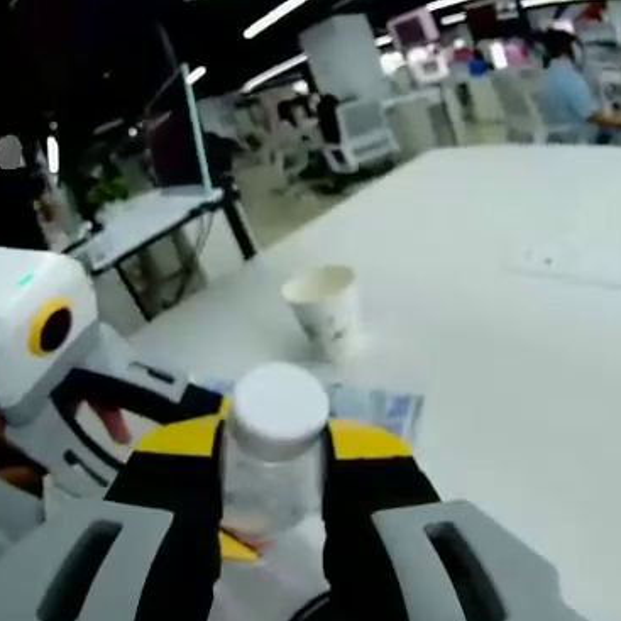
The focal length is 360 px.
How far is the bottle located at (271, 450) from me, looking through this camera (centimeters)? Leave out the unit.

9.6

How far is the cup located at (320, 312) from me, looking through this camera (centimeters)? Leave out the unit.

31.9

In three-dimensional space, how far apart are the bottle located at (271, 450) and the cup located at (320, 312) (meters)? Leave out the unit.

0.228

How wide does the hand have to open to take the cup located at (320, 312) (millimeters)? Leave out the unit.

59

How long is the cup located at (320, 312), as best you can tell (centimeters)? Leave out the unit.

9.1

